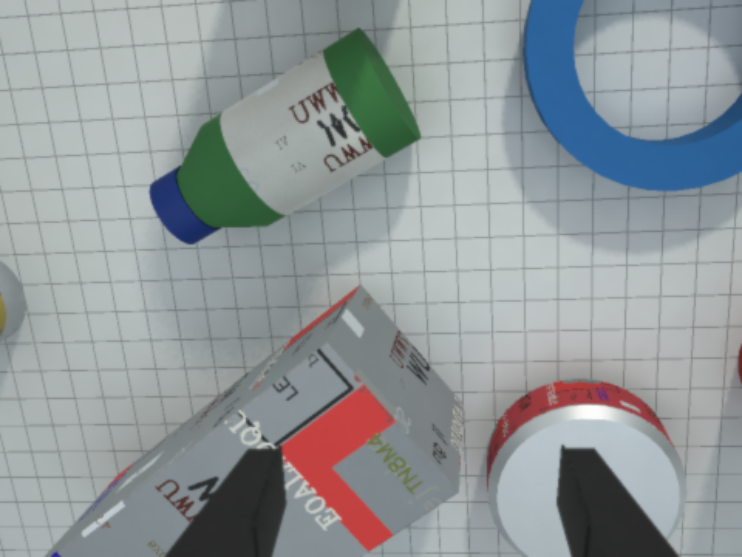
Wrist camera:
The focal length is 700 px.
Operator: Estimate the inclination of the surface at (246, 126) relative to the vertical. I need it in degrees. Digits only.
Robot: 57
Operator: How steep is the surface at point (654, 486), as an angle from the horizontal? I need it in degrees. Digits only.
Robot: 0
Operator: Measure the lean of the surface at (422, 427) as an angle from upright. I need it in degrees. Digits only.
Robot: 0
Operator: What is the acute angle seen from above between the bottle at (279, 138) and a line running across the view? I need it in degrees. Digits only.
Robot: 31
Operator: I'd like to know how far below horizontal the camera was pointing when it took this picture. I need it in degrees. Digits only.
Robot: 72
